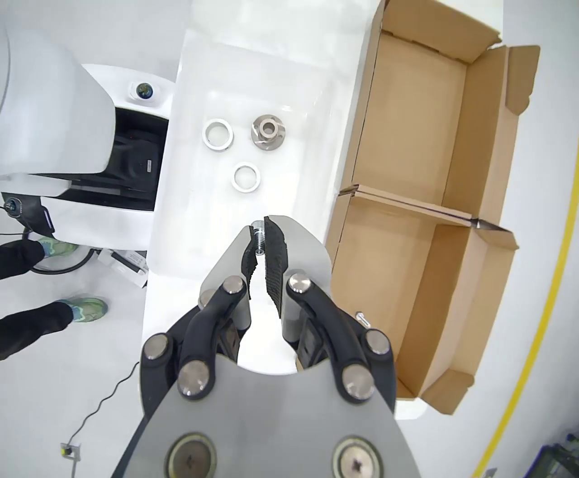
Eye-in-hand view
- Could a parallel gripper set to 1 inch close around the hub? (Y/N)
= N
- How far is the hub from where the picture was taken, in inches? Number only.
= 13.9
